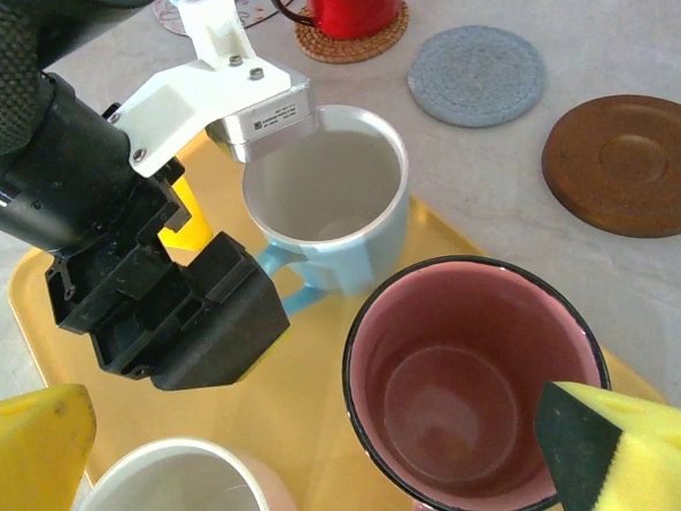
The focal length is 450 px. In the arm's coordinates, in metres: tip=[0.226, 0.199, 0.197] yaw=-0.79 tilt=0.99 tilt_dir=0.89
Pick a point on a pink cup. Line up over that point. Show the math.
Pink cup: at (455, 347)
Spot straight below the gripper: (367, 460)
Offset right in the picture ≈ 0.055 m
Offset up in the picture ≈ 0.058 m
Picture right, in the arm's axes = (cos(yaw), sin(yaw)) = (cos(-0.79), sin(-0.79)) = (0.704, -0.710)
Picture up, in the arm's axes = (-sin(yaw), cos(yaw)) = (0.710, 0.704)
Move = offset right × picture right + offset up × picture up = 0.055 × (0.704, -0.710) + 0.058 × (0.710, 0.704) = (0.080, 0.002) m
Goal = tip + move = (0.226, 0.199) + (0.080, 0.002) = (0.306, 0.201) m
Length of the move = √(0.080² + 0.002²) = 0.080 m
Already lined up (within 0.02 m)? 0.080 ≥ 0.02, so no
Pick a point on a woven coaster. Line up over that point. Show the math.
Woven coaster: at (319, 46)
Spot straight below the gripper: (367, 460)
Offset right in the picture ≈ -0.020 m
Offset up in the picture ≈ 0.339 m
Picture right, in the arm's axes = (cos(yaw), sin(yaw)) = (cos(-0.79), sin(-0.79)) = (0.704, -0.710)
Picture up, in the arm's axes = (-sin(yaw), cos(yaw)) = (0.710, 0.704)
Move = offset right × picture right + offset up × picture up = -0.020 × (0.704, -0.710) + 0.339 × (0.710, 0.704) = (0.227, 0.253) m
Goal = tip + move = (0.226, 0.199) + (0.227, 0.253) = (0.453, 0.452) m
Length of the move = √(0.227² + 0.253²) = 0.340 m
Already lined up (within 0.02 m)? 0.340 ≥ 0.02, so no
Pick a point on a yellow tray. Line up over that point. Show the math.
Yellow tray: at (284, 413)
Spot straight below the gripper: (367, 460)
Offset right in the picture ≈ -0.048 m
Offset up in the picture ≈ 0.027 m
Picture right, in the arm's axes = (cos(yaw), sin(yaw)) = (cos(-0.79), sin(-0.79)) = (0.704, -0.710)
Picture up, in the arm's axes = (-sin(yaw), cos(yaw)) = (0.710, 0.704)
Move = offset right × picture right + offset up × picture up = -0.048 × (0.704, -0.710) + 0.027 × (0.710, 0.704) = (-0.015, 0.053) m
Goal = tip + move = (0.226, 0.199) + (-0.015, 0.053) = (0.211, 0.252) m
Length of the move = √((-0.015)² + 0.053²) = 0.055 m
Already lined up (within 0.02 m)? 0.055 ≥ 0.02, so no
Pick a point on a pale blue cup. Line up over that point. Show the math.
Pale blue cup: at (327, 198)
Spot straight below the gripper: (367, 460)
Offset right in the picture ≈ -0.013 m
Offset up in the picture ≈ 0.151 m
Picture right, in the arm's axes = (cos(yaw), sin(yaw)) = (cos(-0.79), sin(-0.79)) = (0.704, -0.710)
Picture up, in the arm's axes = (-sin(yaw), cos(yaw)) = (0.710, 0.704)
Move = offset right × picture right + offset up × picture up = -0.013 × (0.704, -0.710) + 0.151 × (0.710, 0.704) = (0.098, 0.116) m
Goal = tip + move = (0.226, 0.199) + (0.098, 0.116) = (0.324, 0.315) m
Length of the move = √(0.098² + 0.116²) = 0.152 m
Already lined up (within 0.02 m)? 0.152 ≥ 0.02, so no
